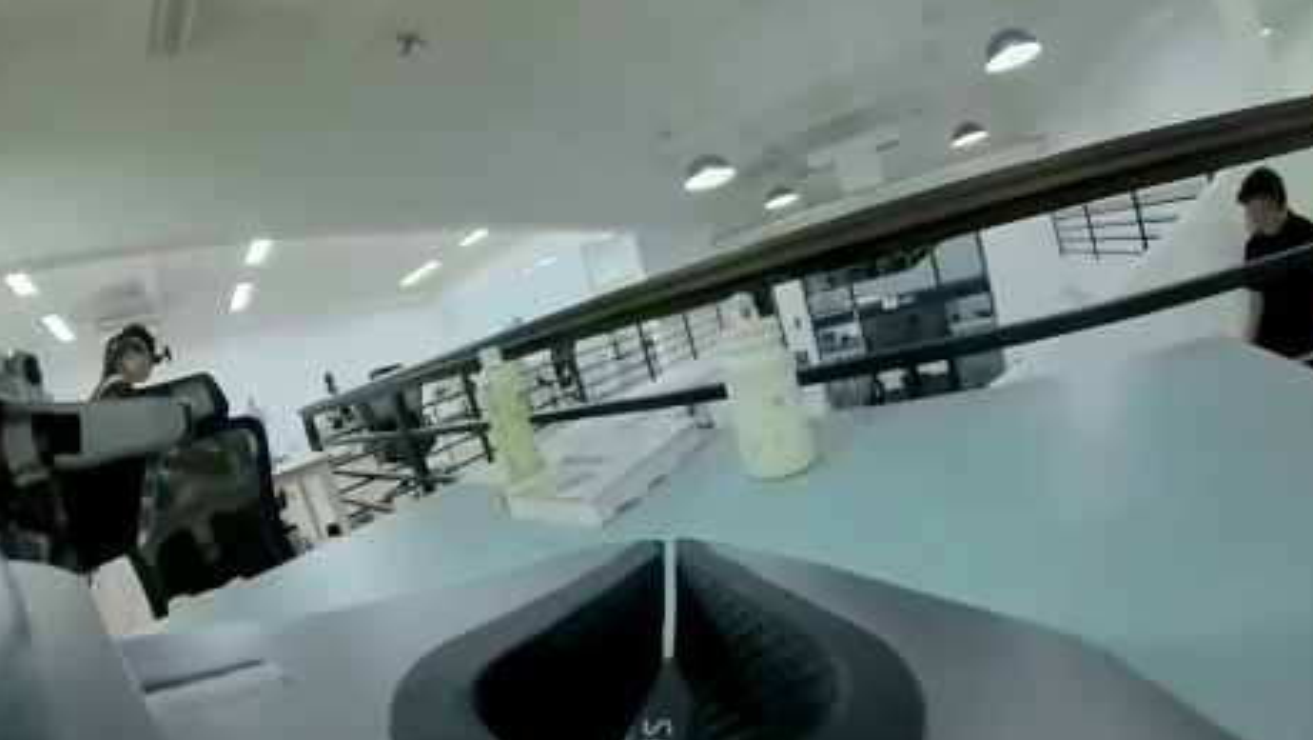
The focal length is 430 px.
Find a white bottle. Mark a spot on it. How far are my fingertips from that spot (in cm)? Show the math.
Where the fingertips would meet: at (639, 530), depth ≈ 10.7 cm
White bottle: at (774, 438), depth ≈ 43.3 cm
Ahead = object depth - fingertip depth = 43.3 - 10.7 = 32.6 cm
Right of the fingertips ≈ 11.9 cm
Down from the fingertips ≈ 6.3 cm
Distance = sqrt(ahead^2 + right^2 + down^2) = sqrt(32.6^2 + 11.9^2 + 6.3^2) = 35.3 cm
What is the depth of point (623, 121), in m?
4.741
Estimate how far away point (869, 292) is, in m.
7.662
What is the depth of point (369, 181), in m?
3.071
